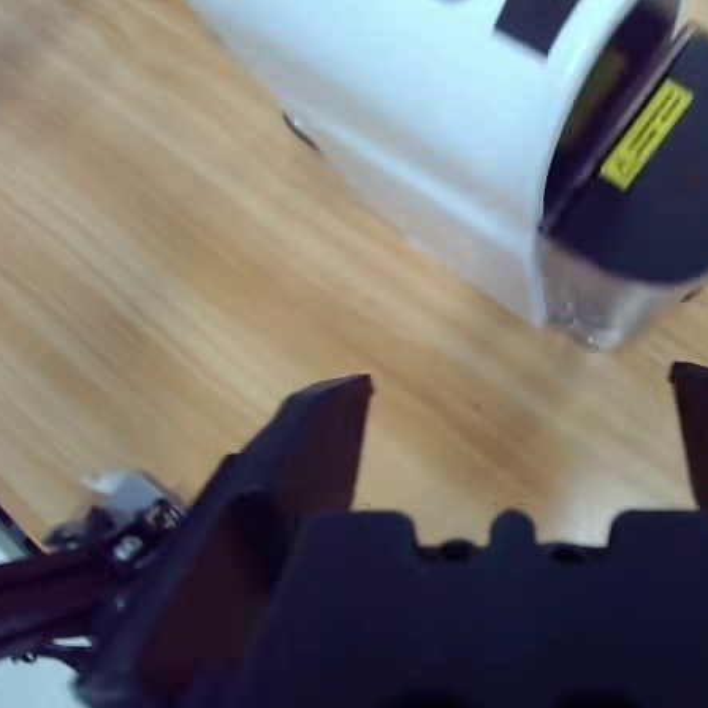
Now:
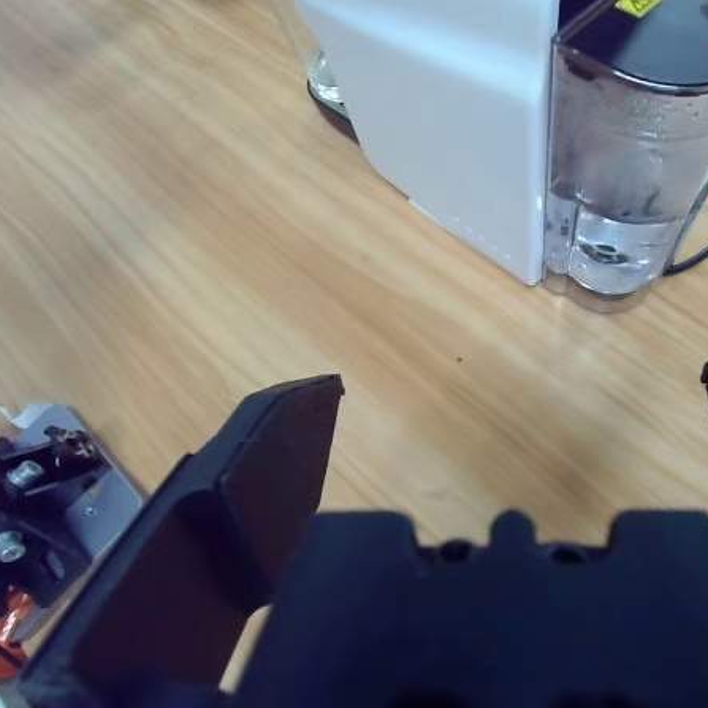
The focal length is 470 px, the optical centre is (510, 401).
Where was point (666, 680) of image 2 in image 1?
on the gripper
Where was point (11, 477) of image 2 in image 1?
[117, 553]
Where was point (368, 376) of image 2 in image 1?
[396, 428]
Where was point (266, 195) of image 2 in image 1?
[268, 242]
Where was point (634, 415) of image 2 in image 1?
[635, 451]
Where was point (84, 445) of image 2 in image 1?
[169, 515]
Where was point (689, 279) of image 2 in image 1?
[692, 309]
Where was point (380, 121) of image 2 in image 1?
[371, 188]
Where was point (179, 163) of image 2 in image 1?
[174, 210]
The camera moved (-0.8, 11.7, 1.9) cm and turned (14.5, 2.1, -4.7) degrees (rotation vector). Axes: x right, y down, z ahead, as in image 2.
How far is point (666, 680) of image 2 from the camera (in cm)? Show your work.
Same point in image 1: it moves with the camera, so can't triangulate
Depth ≈ 4.2 cm
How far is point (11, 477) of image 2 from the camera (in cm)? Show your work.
Same point in image 1: (117, 553)
Lens distortion: too large to triangulate
Depth ≈ 25.8 cm
